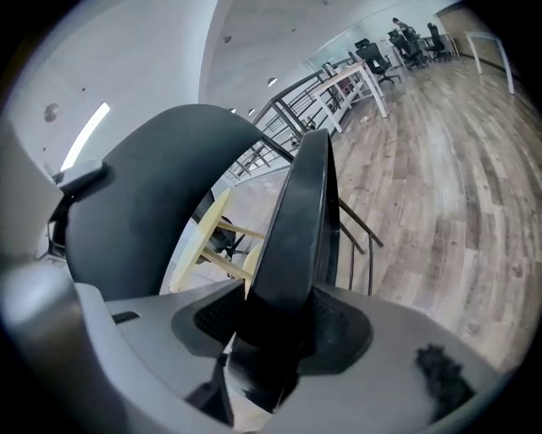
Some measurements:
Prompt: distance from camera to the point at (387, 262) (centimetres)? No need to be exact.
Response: 52

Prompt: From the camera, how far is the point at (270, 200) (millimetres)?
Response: 1967

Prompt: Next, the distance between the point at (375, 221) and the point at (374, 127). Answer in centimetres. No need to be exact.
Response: 135

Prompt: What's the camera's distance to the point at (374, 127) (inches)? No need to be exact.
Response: 43

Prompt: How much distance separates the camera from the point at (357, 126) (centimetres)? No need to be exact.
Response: 137

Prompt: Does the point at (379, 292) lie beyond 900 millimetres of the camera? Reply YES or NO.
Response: NO

